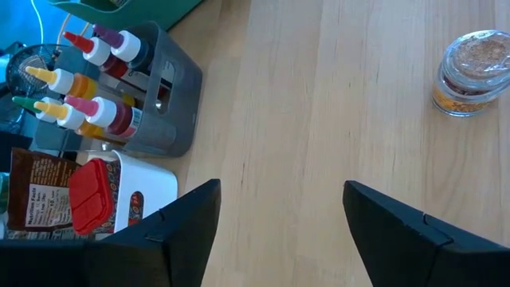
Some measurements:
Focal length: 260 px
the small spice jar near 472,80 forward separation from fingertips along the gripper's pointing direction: 6.6 cm
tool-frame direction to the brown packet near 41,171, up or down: Down
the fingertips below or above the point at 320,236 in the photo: Above
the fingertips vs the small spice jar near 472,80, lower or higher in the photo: Lower
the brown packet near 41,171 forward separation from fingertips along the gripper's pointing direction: 13.5 cm
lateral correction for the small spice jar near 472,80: Right
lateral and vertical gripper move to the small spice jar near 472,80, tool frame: Right 12.2 cm, then up 3.9 cm
